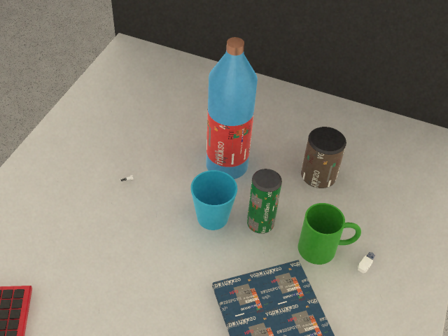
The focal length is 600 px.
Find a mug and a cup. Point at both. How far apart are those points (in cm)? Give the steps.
Mug: at (325, 223), depth ≈ 112.4 cm
Cup: at (213, 194), depth ≈ 116.5 cm
Difference in the image plane ≈ 21.4 cm
Depth difference = 116.5 − 112.4 = 4.1 cm
Straight-line distance = √(difference in the image plane² + depth difference²) = √(21.4² + 4.1²) = 21.8 cm
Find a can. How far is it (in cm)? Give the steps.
Pixel: (323, 157)
Edge pixels: (315, 187), (330, 127)
Size in pixels = √((330 − 315)² + (187 − 127)²) = 62 px
Actual size ≈ 12.5 cm
Distance from the camera = focal length × actual size / size in pixels = 600 × 12.5 / 62 = 121.0 cm
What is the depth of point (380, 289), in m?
1.080
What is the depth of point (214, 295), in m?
1.059
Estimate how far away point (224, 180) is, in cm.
113.5
